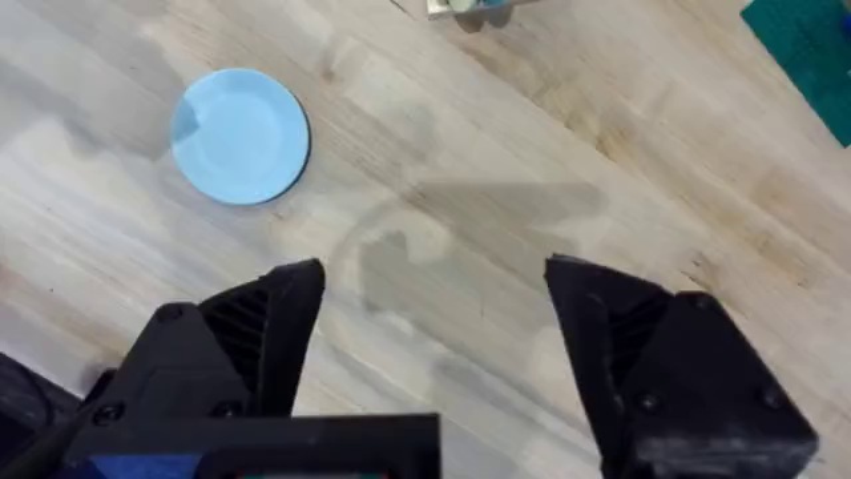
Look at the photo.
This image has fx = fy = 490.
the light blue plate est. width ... 117 millimetres.
